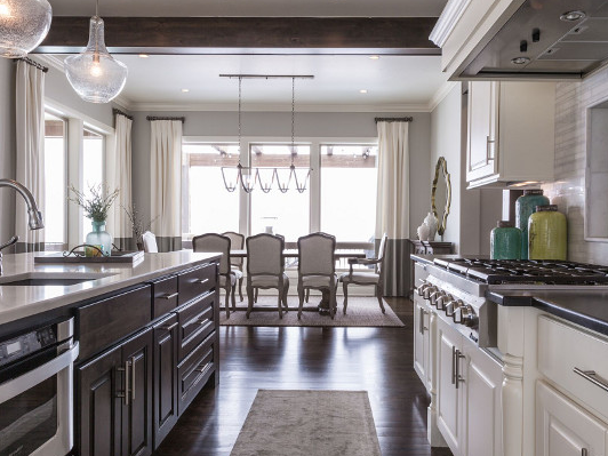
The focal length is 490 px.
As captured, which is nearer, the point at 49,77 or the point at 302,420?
the point at 302,420

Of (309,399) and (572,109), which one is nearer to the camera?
(572,109)

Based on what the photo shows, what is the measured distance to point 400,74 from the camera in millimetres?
5943

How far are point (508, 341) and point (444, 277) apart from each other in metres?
0.78

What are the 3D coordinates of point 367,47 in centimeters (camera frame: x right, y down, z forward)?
(55, -156, 425)

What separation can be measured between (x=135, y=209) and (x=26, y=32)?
5.55 metres

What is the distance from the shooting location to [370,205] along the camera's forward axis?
7.82 meters

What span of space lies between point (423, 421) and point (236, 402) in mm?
1090

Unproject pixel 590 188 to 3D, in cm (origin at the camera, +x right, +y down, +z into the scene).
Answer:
(130, -18, 222)

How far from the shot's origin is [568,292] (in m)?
1.48

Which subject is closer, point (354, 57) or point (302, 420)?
point (302, 420)

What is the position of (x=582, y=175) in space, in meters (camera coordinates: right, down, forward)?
(1.29, -0.24, 2.28)

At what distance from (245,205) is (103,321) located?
610 centimetres

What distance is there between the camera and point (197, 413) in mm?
2758

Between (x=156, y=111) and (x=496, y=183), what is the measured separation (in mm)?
6013

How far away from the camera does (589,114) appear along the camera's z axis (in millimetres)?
2240

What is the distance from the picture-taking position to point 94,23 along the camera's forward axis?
286 cm

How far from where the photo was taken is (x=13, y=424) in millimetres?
1133

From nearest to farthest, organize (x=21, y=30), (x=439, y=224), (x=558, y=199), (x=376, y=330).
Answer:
(x=21, y=30) → (x=558, y=199) → (x=376, y=330) → (x=439, y=224)

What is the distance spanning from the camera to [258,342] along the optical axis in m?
4.46

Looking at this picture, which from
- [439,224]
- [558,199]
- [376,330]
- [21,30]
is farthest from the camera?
[439,224]

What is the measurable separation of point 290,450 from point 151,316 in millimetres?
933

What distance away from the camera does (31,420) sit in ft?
3.95
